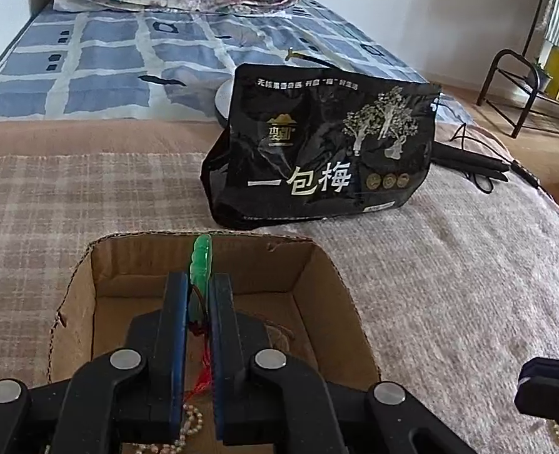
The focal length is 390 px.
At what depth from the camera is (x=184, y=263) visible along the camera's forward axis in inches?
10.25

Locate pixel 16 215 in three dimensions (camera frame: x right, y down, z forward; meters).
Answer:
(-0.233, -0.006, 0.288)

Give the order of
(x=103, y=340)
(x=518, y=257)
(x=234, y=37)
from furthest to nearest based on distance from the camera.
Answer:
(x=234, y=37) → (x=518, y=257) → (x=103, y=340)

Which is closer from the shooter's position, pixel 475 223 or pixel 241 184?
pixel 241 184

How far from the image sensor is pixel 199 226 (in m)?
0.34

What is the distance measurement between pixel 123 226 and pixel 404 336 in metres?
0.26

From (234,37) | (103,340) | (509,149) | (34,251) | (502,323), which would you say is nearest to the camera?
(103,340)

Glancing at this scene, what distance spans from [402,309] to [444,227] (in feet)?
0.50

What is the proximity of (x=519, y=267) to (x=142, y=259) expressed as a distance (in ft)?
1.43

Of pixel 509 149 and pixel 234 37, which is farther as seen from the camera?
pixel 509 149

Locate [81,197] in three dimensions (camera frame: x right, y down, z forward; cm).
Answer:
(-18.4, -2.5, 32.7)

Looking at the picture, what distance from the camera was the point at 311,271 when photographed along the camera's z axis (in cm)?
28.5

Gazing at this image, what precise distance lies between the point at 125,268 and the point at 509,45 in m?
2.60

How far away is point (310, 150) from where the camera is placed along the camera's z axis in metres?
0.33

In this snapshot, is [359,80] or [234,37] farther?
[234,37]

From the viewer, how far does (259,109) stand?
294 mm

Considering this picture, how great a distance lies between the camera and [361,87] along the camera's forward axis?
32.1 cm

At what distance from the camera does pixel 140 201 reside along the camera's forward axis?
34.6 cm

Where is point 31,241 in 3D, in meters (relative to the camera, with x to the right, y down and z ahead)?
(-0.204, 0.017, 0.275)

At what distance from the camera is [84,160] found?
1.192ft

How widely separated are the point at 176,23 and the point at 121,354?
93.1 centimetres

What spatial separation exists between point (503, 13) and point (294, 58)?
187.6 centimetres

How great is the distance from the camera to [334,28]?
43.16 inches
